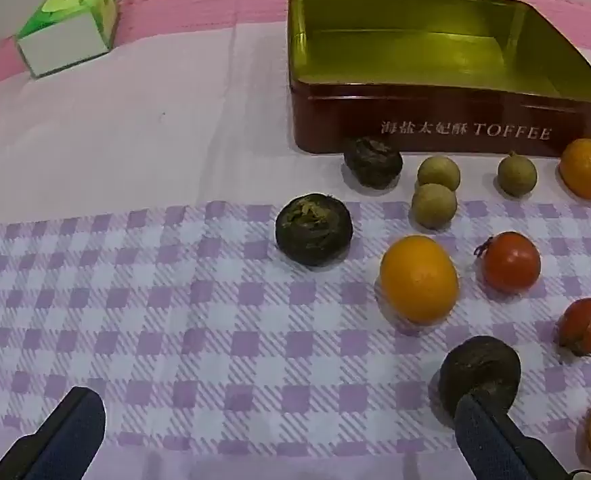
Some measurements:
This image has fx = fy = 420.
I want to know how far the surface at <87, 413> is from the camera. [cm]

Estimated at 8.8 cm.

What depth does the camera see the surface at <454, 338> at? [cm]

The depth is 18.5 cm.

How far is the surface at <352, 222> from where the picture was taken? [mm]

Its depth is about 228 mm.

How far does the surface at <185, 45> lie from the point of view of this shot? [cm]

Around 36.8 cm.

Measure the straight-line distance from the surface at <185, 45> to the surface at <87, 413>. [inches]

About 14.5 in, straight-line.

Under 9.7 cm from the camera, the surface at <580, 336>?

No.

